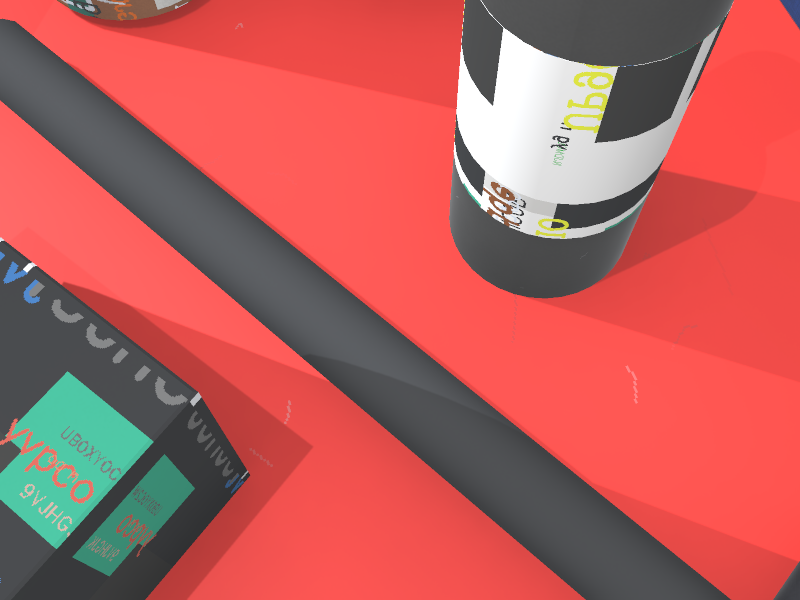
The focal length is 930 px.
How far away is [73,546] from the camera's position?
0.656 feet

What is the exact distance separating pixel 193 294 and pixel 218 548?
8.2cm

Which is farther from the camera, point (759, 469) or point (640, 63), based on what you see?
point (759, 469)

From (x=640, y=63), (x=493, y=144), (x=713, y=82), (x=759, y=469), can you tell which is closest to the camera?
(x=640, y=63)

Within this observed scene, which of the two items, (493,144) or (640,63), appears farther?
(493,144)

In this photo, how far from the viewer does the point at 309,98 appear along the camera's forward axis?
334 millimetres

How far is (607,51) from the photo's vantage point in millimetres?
191

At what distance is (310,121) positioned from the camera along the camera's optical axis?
329mm

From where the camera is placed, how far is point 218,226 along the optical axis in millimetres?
283

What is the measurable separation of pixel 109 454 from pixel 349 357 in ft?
0.27

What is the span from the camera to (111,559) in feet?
0.73

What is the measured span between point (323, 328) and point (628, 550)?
103 millimetres

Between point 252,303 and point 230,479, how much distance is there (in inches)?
2.06

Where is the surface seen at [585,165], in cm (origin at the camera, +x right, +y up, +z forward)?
(4.6, 3.3, 22.9)

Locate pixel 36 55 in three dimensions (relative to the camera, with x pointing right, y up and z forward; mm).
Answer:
(-122, 82, 312)

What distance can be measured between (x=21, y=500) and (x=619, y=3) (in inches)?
6.25

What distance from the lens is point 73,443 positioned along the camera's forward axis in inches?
7.97

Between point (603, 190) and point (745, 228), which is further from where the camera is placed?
point (745, 228)

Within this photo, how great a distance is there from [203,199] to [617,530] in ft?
0.51

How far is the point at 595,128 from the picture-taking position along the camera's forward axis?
21.5 centimetres

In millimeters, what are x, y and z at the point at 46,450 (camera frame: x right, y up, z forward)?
(-77, -33, 202)

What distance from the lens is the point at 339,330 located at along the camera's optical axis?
0.27 meters

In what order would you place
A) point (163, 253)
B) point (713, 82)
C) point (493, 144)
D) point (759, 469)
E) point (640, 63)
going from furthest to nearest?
point (713, 82) > point (163, 253) > point (759, 469) > point (493, 144) > point (640, 63)
